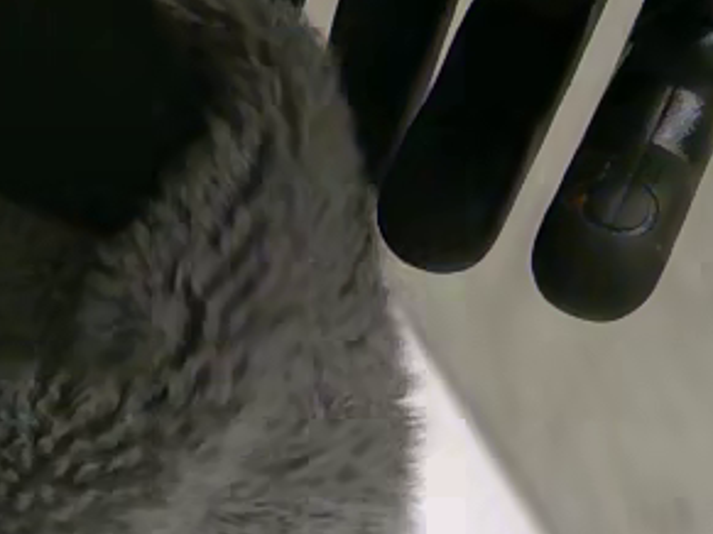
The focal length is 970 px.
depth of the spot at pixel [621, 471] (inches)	23
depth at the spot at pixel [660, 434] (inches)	23
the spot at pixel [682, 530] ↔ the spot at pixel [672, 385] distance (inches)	3
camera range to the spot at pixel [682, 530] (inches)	22
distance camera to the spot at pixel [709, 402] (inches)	22
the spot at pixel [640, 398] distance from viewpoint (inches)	23
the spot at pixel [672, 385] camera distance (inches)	23
